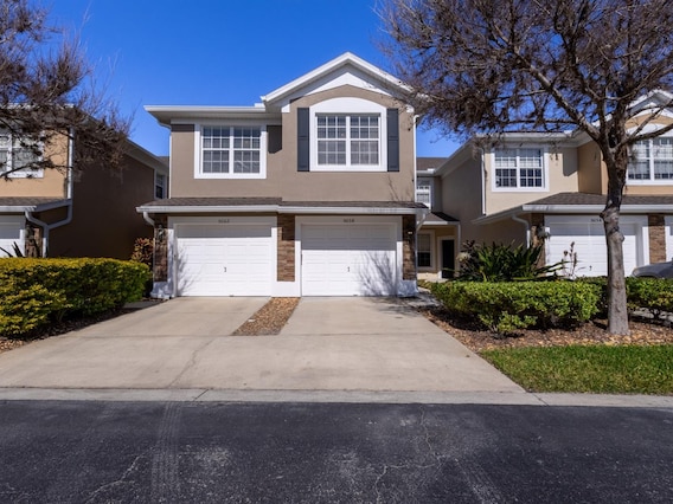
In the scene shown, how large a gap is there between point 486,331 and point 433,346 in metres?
1.47

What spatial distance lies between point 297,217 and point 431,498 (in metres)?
10.6

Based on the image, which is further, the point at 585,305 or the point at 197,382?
the point at 585,305

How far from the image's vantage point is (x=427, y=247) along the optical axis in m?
20.1

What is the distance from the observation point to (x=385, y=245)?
12.9 meters

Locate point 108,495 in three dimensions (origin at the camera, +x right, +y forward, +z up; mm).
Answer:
(-1491, 2695, -1593)

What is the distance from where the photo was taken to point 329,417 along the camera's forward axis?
3.94 m

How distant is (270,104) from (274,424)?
37.5 feet

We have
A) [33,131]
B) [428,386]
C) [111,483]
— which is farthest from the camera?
[33,131]

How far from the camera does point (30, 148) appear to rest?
29.6 ft

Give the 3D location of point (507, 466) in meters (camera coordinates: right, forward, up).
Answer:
(1.26, 3.00, -1.58)

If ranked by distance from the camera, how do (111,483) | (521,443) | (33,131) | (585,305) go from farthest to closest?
(33,131) → (585,305) → (521,443) → (111,483)

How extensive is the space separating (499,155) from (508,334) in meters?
10.4

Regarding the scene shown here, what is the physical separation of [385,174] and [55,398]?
416 inches

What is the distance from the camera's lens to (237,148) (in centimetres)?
1389

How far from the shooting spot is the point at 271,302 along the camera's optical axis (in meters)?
11.7

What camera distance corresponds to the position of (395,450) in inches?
128

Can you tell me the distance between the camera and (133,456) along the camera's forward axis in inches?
126

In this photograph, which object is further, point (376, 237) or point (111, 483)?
point (376, 237)

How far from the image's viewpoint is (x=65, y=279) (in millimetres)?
7935

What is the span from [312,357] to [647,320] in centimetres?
704

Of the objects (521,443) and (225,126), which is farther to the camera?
(225,126)

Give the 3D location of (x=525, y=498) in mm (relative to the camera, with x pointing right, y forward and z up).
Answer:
(1212, 2605, -1582)
